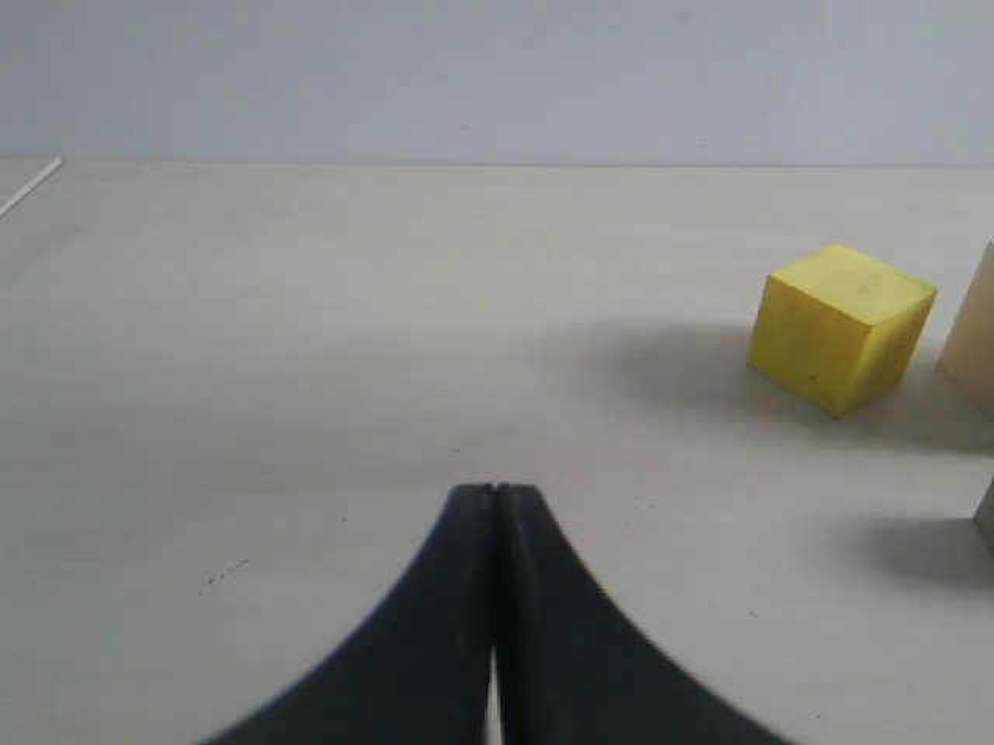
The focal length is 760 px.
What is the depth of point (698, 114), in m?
0.640
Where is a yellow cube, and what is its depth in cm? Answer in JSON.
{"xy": [841, 322], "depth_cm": 37.5}
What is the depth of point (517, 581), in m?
0.088
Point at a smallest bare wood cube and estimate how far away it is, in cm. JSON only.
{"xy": [968, 356], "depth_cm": 42.0}
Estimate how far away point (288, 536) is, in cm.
33.4
